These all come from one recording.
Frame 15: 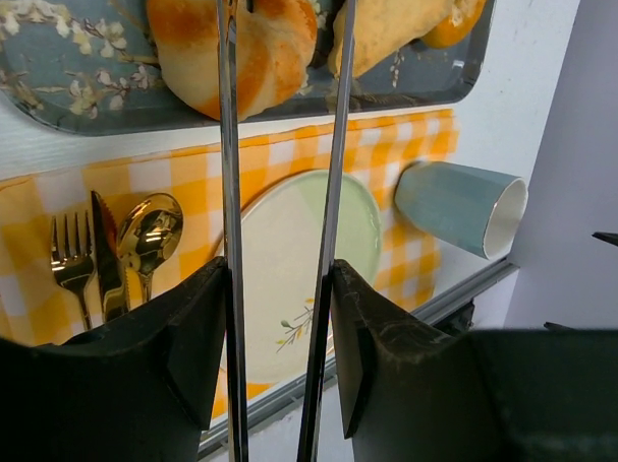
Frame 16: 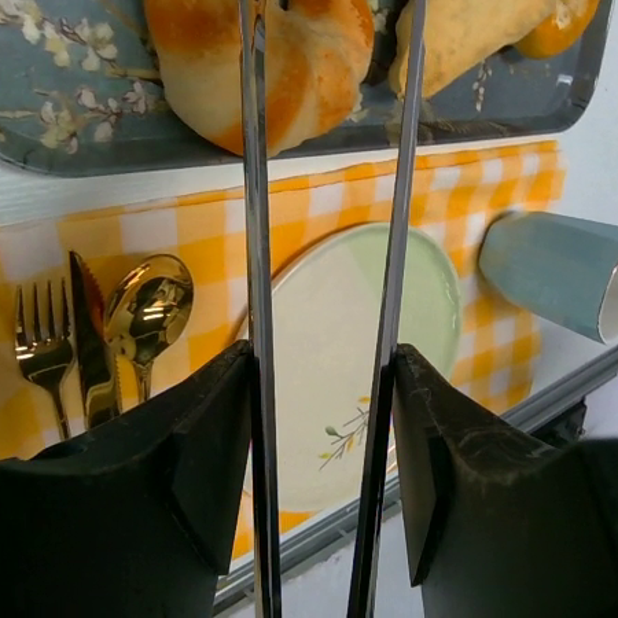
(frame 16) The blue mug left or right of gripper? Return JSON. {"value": "right"}
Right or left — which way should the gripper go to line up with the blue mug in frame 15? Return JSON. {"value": "right"}
